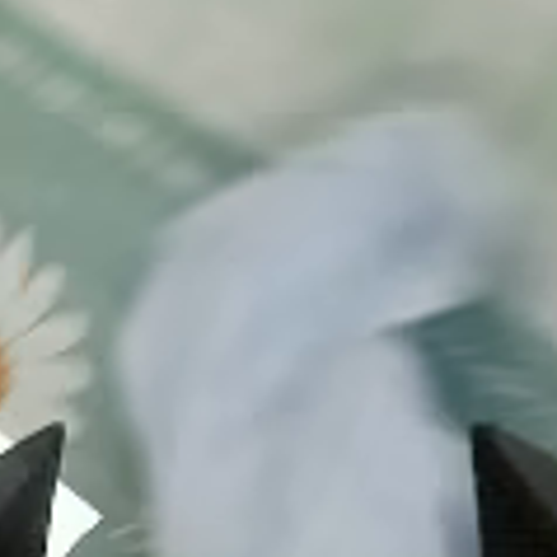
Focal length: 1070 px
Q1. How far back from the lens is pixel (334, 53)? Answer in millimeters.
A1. ~360 mm

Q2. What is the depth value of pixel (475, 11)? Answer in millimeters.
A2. ~334 mm

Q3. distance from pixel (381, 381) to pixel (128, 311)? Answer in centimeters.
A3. ~10.6 cm

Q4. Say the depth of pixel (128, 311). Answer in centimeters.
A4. ~40.8 cm

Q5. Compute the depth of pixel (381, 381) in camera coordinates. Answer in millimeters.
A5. ~358 mm

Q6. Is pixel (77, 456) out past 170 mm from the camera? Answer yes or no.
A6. yes

